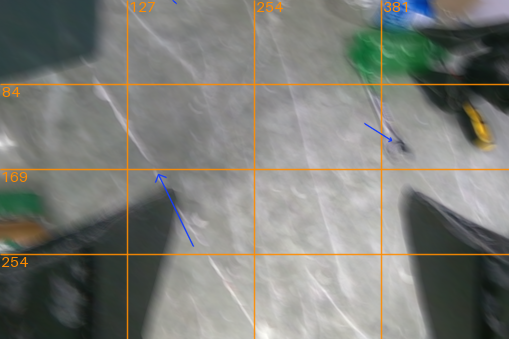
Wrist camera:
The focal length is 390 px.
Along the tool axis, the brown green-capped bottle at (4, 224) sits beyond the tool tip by 5.4 cm.
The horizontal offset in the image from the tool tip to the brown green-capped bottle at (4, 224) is 21.6 cm to the left.
